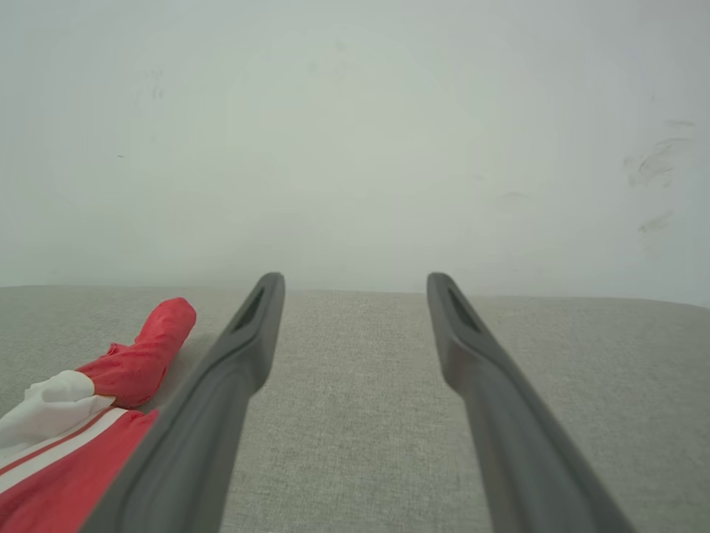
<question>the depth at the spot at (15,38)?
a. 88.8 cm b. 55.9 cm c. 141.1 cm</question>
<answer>b</answer>
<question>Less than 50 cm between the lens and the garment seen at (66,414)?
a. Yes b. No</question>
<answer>a</answer>
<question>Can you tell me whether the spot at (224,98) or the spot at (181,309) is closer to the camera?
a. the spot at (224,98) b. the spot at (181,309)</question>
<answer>b</answer>
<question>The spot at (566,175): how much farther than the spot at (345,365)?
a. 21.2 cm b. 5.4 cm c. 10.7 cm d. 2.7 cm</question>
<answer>a</answer>
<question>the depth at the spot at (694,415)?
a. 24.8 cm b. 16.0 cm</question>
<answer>a</answer>
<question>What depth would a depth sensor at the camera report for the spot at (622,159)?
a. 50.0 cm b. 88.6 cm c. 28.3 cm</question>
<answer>a</answer>
